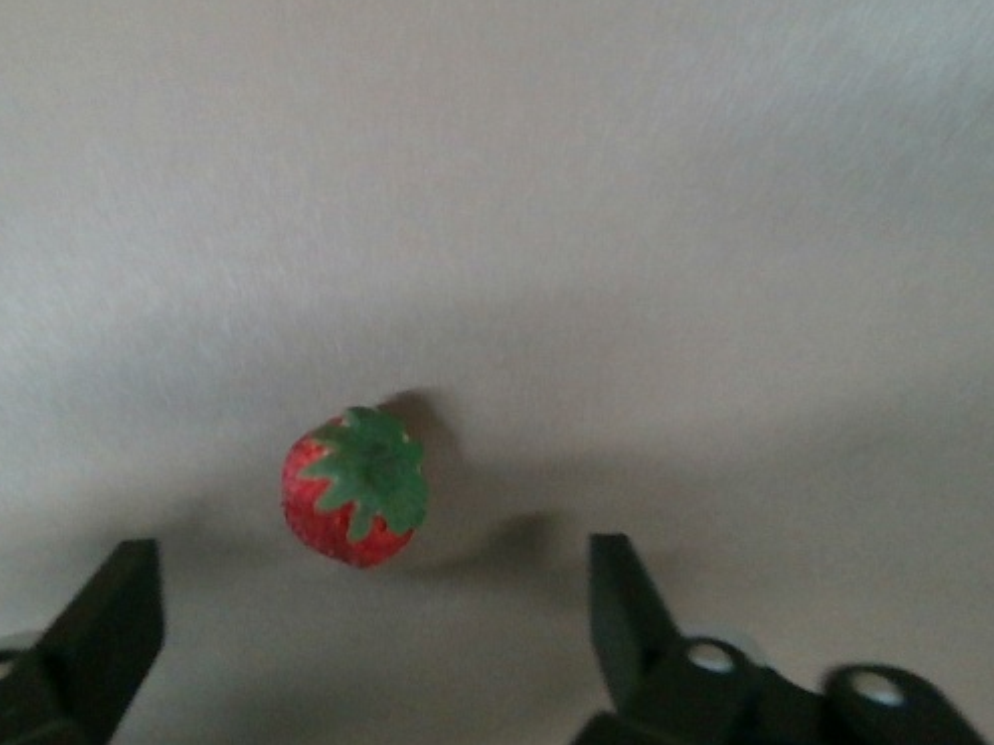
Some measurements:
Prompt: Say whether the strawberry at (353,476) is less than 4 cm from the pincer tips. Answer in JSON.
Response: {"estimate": true}

